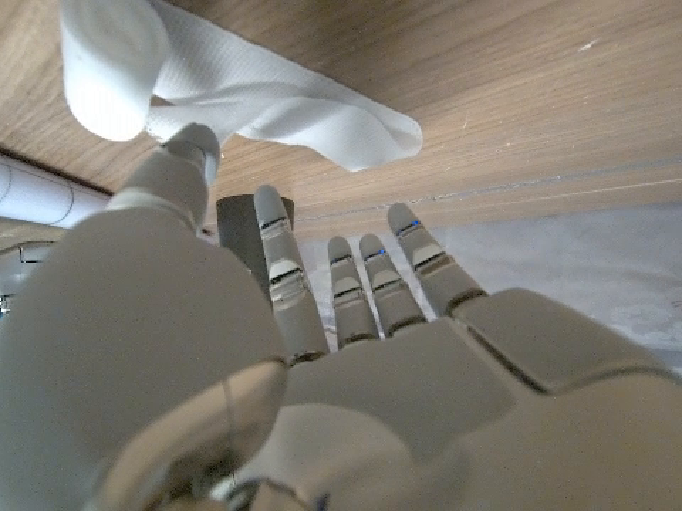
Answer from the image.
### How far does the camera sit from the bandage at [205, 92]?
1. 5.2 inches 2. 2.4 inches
1.

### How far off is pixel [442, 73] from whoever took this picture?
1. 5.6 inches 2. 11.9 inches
1.

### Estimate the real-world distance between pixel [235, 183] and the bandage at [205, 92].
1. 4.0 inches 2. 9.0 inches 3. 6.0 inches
3.

